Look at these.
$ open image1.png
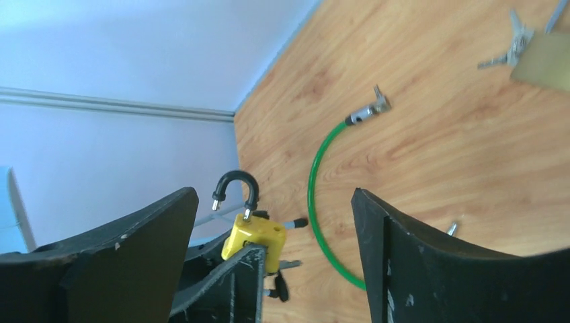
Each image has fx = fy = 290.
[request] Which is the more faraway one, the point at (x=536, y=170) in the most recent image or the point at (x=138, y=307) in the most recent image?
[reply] Of the point at (x=536, y=170) in the most recent image and the point at (x=138, y=307) in the most recent image, the one farther from the camera is the point at (x=536, y=170) in the most recent image.
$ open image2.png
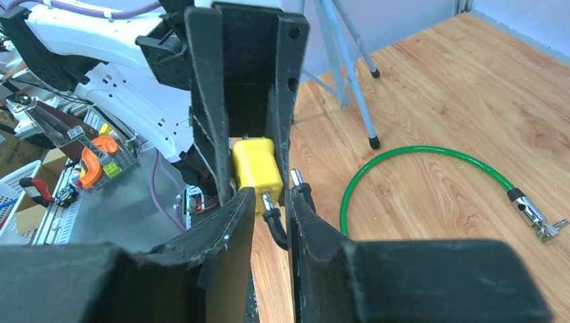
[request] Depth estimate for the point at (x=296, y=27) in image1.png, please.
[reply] As far as I can tell, the point at (x=296, y=27) in image1.png is 656 mm from the camera.
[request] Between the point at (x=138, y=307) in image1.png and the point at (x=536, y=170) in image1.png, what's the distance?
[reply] The real-world distance between the point at (x=138, y=307) in image1.png and the point at (x=536, y=170) in image1.png is approximately 345 mm.
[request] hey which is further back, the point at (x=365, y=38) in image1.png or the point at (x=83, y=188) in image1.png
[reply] Looking at the point at (x=365, y=38) in image1.png and the point at (x=83, y=188) in image1.png, the one further back is the point at (x=83, y=188) in image1.png.
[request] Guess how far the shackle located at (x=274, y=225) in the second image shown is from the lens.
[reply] Measured from the camera, the shackle located at (x=274, y=225) in the second image shown is 160 mm away.
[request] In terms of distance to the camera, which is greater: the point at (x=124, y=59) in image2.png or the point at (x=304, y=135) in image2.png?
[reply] Of the two, the point at (x=124, y=59) in image2.png and the point at (x=304, y=135) in image2.png, the farther is the point at (x=304, y=135) in image2.png.
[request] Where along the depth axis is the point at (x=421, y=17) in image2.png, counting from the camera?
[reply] The estimated depth of the point at (x=421, y=17) in image2.png from the camera is 796 mm.
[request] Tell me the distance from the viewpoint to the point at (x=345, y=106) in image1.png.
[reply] The camera depth at the point at (x=345, y=106) in image1.png is 506 mm.
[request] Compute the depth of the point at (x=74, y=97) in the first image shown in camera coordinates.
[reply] The distance from the camera to the point at (x=74, y=97) in the first image shown comes out to 777 mm.
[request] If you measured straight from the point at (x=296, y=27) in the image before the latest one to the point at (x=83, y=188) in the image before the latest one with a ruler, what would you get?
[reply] From the point at (x=296, y=27) in the image before the latest one to the point at (x=83, y=188) in the image before the latest one it is 667 mm.
